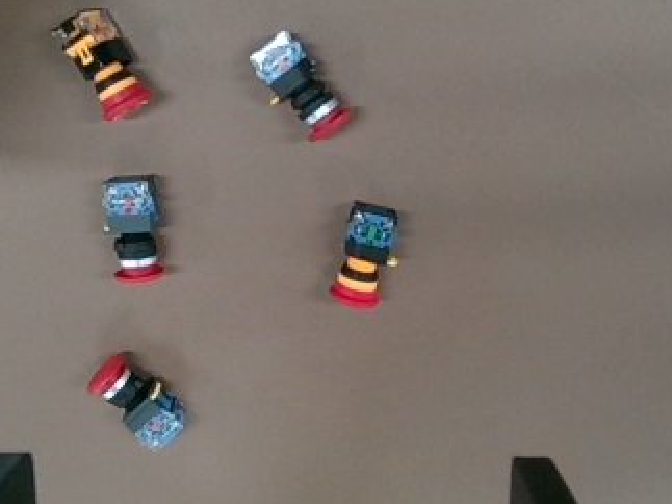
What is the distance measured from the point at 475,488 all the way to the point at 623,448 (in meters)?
0.127

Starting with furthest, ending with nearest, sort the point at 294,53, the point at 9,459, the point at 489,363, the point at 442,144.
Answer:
1. the point at 489,363
2. the point at 442,144
3. the point at 294,53
4. the point at 9,459

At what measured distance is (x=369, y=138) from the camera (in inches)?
23.77

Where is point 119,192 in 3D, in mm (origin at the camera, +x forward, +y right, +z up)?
(591, -160, 44)

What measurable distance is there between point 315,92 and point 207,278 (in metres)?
0.173

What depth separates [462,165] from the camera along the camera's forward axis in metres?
0.611

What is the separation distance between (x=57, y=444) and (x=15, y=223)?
0.194 metres

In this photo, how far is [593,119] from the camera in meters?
0.601

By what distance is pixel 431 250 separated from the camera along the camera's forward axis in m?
0.632

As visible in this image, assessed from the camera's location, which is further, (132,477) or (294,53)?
(132,477)

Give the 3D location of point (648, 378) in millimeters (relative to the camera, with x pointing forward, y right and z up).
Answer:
(668, 254, -102)

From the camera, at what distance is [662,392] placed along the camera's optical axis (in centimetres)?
67.2

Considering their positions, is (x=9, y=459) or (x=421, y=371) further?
(x=421, y=371)

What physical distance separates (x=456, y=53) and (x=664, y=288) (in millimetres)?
251

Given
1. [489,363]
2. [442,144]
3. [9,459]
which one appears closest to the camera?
[9,459]

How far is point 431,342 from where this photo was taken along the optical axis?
65.6 cm

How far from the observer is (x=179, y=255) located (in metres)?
0.632

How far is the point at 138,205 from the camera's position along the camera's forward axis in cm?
59.4

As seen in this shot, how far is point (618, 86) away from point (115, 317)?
428 millimetres

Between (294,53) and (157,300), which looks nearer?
(294,53)

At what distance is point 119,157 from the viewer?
0.607m

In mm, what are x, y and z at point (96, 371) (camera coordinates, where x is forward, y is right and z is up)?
(663, -196, -97)

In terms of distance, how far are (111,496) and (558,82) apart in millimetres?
500
